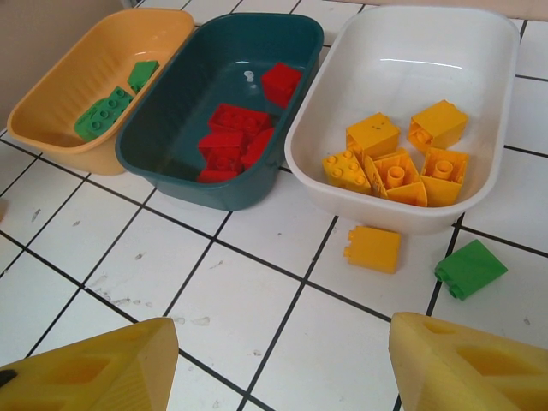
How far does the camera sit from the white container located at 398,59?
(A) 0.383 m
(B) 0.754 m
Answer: A
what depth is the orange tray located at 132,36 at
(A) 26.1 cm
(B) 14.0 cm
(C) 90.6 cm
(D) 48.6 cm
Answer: D
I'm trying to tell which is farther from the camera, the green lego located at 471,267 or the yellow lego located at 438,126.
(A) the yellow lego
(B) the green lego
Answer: A
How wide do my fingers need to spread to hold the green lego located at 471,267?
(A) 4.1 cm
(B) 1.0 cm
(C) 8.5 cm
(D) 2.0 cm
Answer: A
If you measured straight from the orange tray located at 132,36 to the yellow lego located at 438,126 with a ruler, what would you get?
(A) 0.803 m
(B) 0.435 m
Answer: B
